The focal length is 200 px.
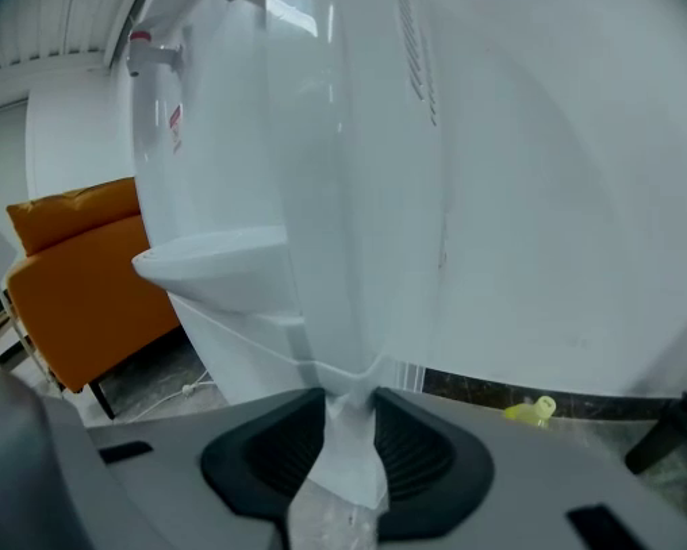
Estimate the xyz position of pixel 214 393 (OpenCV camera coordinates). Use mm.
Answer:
(-391, 349, 496)

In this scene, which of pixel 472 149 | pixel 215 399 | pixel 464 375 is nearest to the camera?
pixel 472 149

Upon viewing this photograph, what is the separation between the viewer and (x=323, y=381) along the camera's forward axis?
10.0cm

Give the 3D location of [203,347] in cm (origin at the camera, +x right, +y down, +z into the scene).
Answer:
(-16.5, 8.3, 20.5)

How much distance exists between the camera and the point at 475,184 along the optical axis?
10.07 inches

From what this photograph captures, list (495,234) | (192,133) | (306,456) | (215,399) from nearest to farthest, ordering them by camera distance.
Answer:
(306,456), (192,133), (495,234), (215,399)

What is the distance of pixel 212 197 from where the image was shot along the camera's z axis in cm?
13.9

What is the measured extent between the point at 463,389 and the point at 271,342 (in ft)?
1.555

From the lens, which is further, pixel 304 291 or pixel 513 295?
pixel 513 295

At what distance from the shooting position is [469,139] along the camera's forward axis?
23.6cm

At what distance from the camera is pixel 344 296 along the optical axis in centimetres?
7.9

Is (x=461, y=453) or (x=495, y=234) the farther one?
(x=495, y=234)

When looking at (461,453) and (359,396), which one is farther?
(359,396)

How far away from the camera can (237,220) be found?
132 mm

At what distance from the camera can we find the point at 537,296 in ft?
0.836

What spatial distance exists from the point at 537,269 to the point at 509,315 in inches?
3.68

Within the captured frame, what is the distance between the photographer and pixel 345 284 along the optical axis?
0.255ft

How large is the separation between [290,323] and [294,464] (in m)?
0.068

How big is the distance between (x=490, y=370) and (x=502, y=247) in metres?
0.258

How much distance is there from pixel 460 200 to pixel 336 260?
0.288 metres

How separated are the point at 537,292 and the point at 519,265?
0.058m

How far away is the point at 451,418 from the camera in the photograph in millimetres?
62

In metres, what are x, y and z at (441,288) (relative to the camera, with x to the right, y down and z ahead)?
(0.172, 0.022, 0.337)
